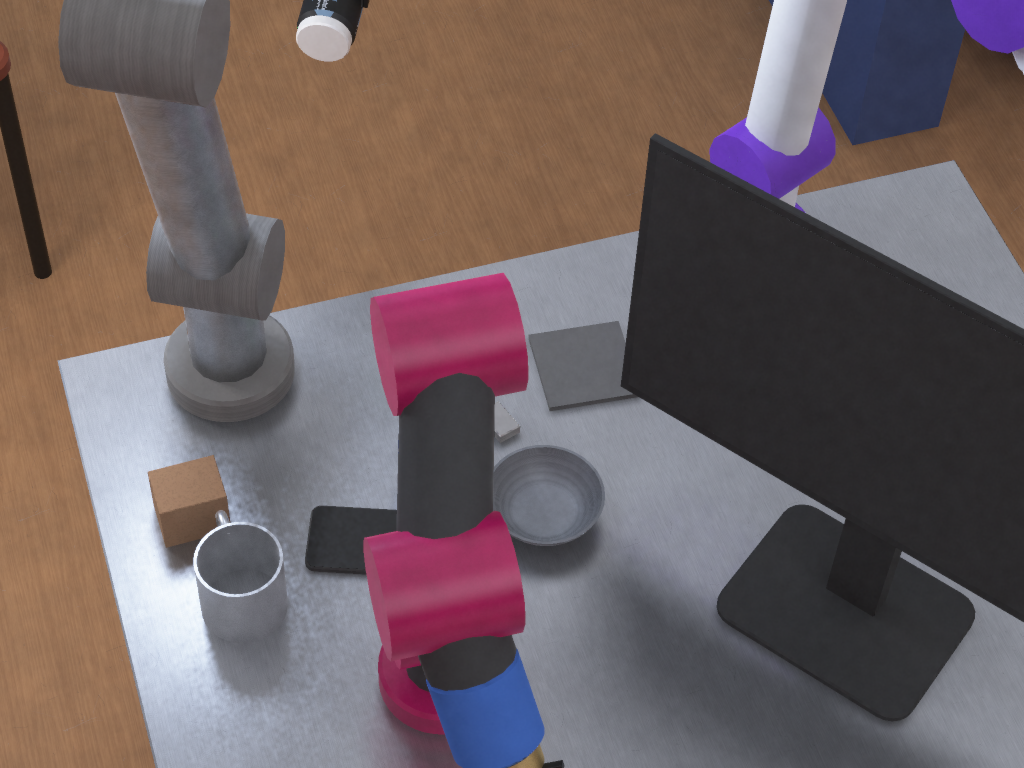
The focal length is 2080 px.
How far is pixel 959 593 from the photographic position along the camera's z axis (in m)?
2.081

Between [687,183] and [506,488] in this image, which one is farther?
[506,488]

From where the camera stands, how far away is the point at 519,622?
152.9cm

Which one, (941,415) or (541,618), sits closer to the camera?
(941,415)

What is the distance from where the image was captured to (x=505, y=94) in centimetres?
354.9

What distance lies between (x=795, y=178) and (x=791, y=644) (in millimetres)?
509

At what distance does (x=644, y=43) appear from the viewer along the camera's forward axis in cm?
363.7

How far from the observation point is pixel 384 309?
154.7 centimetres

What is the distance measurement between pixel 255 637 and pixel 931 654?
0.662 metres

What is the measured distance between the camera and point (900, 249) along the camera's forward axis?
237.3cm

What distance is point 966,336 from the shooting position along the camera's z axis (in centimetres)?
169.3

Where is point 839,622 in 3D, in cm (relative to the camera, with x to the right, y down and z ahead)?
(32.4, 23.6, 205.6)

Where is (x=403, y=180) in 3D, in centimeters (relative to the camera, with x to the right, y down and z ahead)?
(-17.8, -33.5, 342.0)

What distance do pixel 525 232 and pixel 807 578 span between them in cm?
137.4

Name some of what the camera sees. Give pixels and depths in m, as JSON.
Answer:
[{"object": "tile", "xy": [580, 365], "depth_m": 2.247}, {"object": "mug", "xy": [240, 581], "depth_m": 2.071}]

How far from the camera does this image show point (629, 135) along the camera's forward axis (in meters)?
3.499

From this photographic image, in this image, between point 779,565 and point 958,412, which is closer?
point 958,412

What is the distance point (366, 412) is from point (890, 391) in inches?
24.91
